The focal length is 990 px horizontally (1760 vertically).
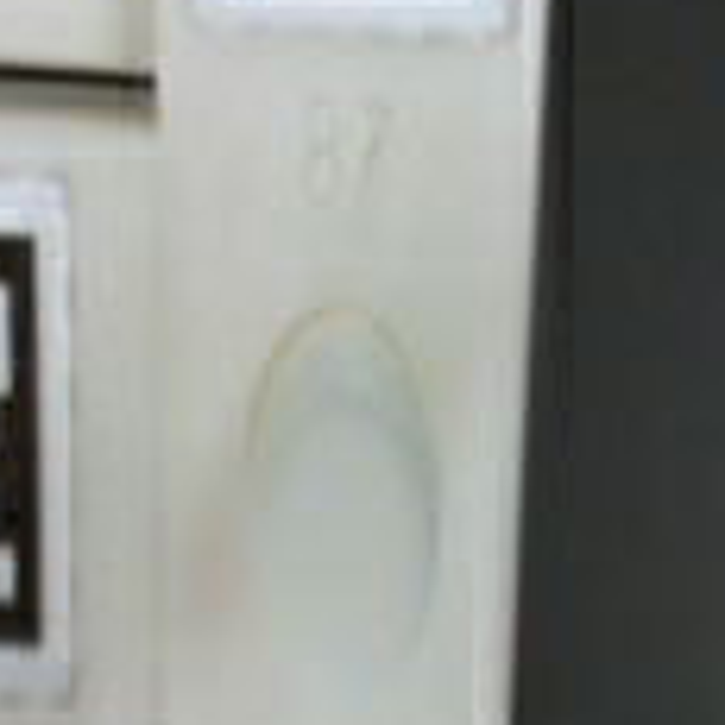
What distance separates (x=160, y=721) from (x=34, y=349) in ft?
0.067

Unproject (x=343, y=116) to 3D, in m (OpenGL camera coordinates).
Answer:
(-0.002, 0.011, -0.079)

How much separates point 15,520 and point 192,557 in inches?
0.60

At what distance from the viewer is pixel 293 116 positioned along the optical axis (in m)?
0.079

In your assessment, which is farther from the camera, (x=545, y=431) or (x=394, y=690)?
(x=545, y=431)

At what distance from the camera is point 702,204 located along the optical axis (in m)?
0.184

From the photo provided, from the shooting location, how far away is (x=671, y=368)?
187 millimetres

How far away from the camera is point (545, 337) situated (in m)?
0.184

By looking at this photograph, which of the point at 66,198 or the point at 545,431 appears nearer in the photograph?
the point at 66,198

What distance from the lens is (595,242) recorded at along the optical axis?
0.183 m

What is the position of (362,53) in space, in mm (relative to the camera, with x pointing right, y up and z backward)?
(0, 14, -79)

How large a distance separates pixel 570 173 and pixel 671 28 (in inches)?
0.86

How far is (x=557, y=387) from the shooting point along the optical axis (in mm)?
185

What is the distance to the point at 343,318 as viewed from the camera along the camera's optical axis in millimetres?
79

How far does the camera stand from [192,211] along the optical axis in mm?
79

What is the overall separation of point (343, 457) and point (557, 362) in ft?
0.392

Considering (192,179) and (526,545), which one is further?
(526,545)

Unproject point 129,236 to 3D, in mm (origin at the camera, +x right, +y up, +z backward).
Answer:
(-19, 6, -80)

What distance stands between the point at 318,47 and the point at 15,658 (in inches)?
1.51

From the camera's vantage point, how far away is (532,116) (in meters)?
0.080
